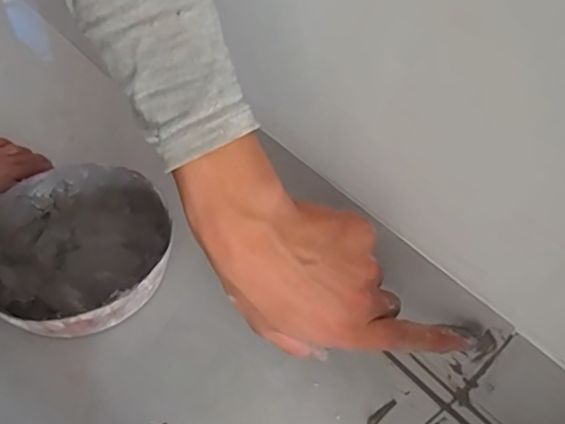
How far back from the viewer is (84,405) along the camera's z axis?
0.380 m

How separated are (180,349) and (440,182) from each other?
0.235 metres

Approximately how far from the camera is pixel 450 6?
0.350 meters

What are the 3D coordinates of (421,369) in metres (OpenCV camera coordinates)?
(0.104, 0.123, 0.431)

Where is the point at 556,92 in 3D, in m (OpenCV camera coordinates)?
(0.154, -0.066, 0.357)

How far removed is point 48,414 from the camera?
1.226 feet

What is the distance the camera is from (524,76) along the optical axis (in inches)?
14.21

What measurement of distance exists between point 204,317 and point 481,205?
22.3 centimetres

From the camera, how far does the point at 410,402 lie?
411mm

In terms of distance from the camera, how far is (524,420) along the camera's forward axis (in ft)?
1.246

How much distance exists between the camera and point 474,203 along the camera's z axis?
427 mm

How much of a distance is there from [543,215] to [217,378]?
0.837 ft

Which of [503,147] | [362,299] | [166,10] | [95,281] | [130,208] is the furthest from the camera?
[130,208]

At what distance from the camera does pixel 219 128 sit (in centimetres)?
29.9

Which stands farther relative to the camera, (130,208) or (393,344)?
(130,208)

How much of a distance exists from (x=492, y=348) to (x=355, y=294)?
0.103 metres

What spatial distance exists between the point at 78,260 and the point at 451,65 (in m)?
0.326

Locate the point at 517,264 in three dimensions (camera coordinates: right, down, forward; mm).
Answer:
(165, 41, 424)

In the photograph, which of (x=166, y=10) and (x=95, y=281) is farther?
(x=95, y=281)

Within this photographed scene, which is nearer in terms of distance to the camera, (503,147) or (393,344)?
(393,344)

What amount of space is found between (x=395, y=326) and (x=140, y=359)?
0.638ft

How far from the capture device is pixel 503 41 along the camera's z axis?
352 millimetres

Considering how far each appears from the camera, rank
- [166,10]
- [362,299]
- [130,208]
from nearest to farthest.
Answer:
1. [166,10]
2. [362,299]
3. [130,208]
